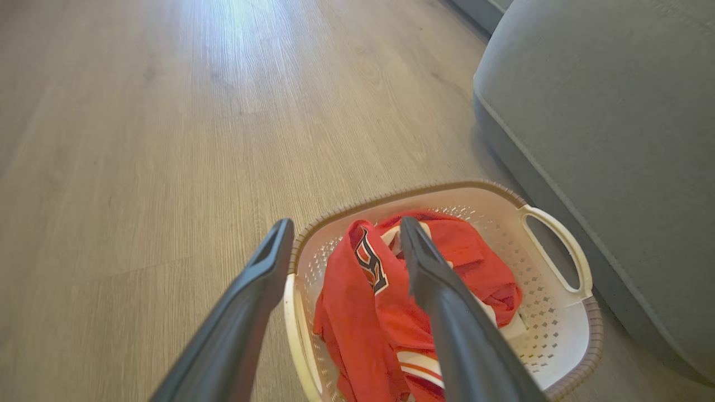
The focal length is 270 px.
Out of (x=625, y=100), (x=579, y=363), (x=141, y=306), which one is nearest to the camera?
(x=579, y=363)

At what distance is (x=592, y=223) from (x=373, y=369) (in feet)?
1.045

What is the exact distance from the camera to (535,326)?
0.316 m

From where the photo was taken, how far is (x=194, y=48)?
73.1cm

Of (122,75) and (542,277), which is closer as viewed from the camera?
(542,277)

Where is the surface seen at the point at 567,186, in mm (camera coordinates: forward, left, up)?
(355, -283, 10)

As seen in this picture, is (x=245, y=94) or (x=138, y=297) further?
(x=245, y=94)

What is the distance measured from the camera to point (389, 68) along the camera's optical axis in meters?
0.708

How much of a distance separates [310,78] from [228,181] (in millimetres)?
340

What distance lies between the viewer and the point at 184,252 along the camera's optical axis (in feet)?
1.387

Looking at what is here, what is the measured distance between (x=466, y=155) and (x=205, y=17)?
2.906ft

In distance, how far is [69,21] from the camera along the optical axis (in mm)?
806

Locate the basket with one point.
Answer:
[558, 262]

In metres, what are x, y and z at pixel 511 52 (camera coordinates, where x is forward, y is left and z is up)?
(0.393, -0.232, 0.208)

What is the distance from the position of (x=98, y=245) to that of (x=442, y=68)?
81.8 centimetres

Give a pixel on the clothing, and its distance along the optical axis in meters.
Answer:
(357, 312), 0.256 meters

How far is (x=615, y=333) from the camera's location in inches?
14.60

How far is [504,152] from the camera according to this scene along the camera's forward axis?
1.514ft

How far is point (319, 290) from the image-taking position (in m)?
0.331
